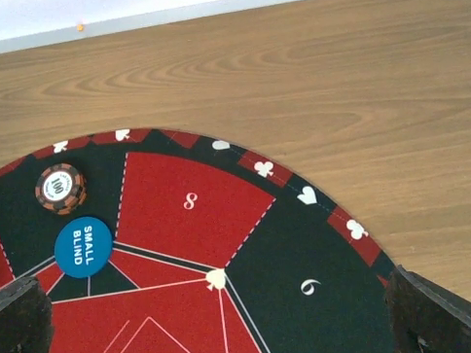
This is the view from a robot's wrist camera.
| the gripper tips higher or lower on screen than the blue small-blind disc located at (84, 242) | Lower |
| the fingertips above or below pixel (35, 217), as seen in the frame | Below |
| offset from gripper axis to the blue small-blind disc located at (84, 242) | Left by 4 in, down by 5 in |
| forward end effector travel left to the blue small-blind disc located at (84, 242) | 7 in |
